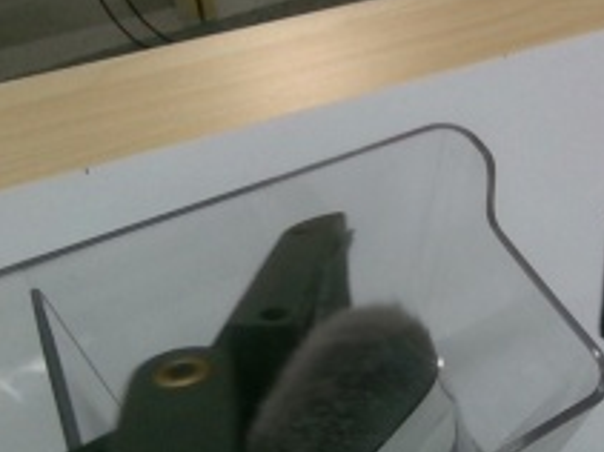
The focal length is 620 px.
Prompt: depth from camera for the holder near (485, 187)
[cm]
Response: 12.3 cm.

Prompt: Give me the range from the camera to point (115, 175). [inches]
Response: It's 10.2 in away.

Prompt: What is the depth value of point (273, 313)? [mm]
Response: Roughly 75 mm.

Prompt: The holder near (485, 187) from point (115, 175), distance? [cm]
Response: Looks like 17.4 cm.

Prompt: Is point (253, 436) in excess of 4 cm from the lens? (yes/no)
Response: Yes.

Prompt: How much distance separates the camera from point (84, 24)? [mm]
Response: 1532 mm.

